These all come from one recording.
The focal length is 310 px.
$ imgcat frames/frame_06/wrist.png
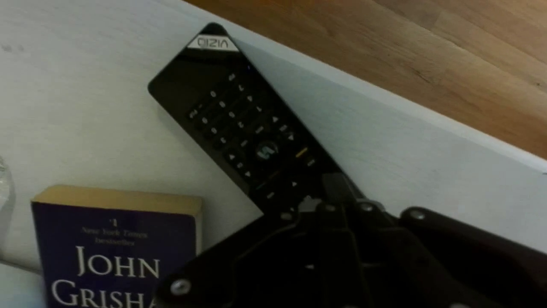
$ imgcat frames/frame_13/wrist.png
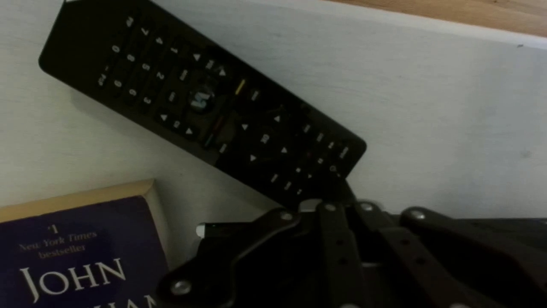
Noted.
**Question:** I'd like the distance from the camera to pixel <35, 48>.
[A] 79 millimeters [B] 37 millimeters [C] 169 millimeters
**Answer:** C

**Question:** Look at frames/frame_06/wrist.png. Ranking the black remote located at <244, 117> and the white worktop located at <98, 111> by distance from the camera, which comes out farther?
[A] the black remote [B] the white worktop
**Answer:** B

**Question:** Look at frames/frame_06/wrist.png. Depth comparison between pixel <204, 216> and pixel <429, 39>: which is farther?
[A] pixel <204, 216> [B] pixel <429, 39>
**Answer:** B

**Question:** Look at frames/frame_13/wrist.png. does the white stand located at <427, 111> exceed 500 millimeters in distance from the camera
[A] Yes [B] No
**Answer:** B

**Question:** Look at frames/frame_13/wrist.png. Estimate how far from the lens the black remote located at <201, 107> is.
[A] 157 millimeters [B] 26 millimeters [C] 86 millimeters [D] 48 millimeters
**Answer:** A

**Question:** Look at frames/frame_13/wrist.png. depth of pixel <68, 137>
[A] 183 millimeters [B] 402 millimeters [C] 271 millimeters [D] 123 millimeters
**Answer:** A

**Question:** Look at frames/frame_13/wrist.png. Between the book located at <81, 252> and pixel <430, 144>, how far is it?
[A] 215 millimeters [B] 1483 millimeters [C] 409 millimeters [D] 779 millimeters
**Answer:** A

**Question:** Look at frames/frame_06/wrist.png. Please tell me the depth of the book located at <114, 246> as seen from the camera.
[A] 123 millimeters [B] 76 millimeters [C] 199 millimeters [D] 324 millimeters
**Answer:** C

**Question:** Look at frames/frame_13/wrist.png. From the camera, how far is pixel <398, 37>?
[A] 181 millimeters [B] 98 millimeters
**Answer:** A

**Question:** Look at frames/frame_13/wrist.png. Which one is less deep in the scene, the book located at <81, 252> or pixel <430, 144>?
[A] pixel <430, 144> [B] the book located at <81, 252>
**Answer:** B

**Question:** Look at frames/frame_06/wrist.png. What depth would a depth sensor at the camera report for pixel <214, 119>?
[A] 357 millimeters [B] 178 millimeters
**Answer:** B

